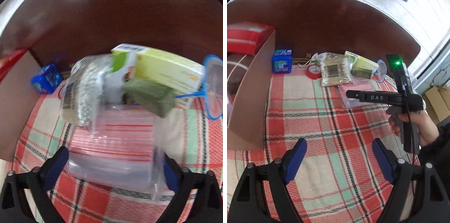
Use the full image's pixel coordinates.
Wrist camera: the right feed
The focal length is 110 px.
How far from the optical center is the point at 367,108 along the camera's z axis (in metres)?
0.289

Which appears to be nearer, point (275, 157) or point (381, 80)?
point (275, 157)

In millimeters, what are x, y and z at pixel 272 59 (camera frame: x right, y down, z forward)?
(-162, -128, 198)

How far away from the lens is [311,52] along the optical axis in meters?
0.265

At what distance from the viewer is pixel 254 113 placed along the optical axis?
0.122 m

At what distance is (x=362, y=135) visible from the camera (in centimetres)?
24.0

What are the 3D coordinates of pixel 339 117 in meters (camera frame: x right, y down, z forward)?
(0.003, 0.014, 0.244)

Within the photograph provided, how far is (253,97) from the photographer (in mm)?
120

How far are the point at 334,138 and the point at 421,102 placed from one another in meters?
0.179

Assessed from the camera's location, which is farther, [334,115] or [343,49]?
[343,49]

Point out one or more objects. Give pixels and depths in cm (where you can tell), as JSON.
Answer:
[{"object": "brown cardboard box", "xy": [441, 103]}, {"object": "dark wooden headboard", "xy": [339, 29], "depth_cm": 21.9}, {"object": "blue packet", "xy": [282, 62], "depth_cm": 21.3}]

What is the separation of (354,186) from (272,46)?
0.363 m

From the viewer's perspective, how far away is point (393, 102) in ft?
0.525

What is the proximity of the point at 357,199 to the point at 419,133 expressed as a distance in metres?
0.178

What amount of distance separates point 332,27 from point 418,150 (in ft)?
1.159

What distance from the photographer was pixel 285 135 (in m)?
0.180

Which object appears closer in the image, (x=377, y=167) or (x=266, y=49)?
(x=266, y=49)

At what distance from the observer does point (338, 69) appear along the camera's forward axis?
0.263 metres
